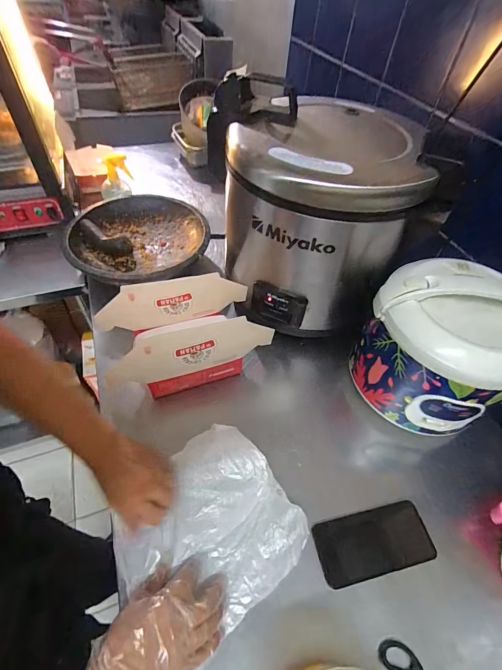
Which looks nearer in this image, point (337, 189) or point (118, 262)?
point (337, 189)

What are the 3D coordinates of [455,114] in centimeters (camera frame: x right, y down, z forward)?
(38.1, -41.0, 60.5)

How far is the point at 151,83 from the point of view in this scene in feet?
4.840

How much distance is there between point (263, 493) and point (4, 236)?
35.27 inches

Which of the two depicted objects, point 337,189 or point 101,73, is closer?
point 337,189

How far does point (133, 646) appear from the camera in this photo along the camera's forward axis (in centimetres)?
34.7

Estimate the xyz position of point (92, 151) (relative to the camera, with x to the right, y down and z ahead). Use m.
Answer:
(-0.535, -0.616, 1.095)

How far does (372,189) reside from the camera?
45.1cm

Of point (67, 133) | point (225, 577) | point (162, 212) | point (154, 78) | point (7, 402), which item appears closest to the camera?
point (7, 402)

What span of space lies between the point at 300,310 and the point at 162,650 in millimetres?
514

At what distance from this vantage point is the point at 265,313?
2.176 ft

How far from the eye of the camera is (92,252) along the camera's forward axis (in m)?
0.788

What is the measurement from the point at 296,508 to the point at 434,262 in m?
0.445

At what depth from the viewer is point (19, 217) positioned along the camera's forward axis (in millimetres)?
831

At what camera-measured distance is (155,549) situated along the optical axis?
46.0 centimetres

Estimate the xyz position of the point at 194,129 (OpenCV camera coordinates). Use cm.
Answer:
(-20.1, -72.5, 114.8)

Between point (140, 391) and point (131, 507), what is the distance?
0.241 meters

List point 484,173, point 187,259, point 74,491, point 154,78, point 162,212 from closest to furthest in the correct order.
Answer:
1. point 484,173
2. point 187,259
3. point 162,212
4. point 74,491
5. point 154,78

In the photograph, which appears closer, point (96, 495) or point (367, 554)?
point (367, 554)

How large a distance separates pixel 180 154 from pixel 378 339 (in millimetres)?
1086

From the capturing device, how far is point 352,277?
2.044 feet

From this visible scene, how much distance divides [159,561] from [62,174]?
96.4cm

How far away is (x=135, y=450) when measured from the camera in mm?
448
